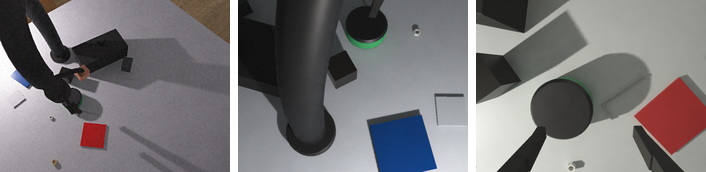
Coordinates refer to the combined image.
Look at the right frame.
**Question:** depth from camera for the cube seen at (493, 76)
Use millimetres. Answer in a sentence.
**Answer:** It's about 167 mm away.

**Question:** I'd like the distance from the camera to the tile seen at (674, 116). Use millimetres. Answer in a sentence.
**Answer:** I'd say 210 mm.

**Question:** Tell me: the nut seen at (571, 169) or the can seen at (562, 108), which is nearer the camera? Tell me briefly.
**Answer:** Going with the can.

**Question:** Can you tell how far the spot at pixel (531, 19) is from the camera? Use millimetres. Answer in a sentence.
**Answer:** Its depth is about 200 mm.

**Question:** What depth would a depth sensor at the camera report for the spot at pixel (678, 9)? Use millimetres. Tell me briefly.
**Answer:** About 192 mm.

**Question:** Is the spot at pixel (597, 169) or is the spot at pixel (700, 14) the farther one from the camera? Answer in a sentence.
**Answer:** The spot at pixel (597, 169) is further away.

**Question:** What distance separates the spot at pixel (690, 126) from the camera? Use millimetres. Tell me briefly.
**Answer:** Depth: 212 mm.

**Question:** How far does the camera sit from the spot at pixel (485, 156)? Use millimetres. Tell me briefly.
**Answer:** 235 mm or so.

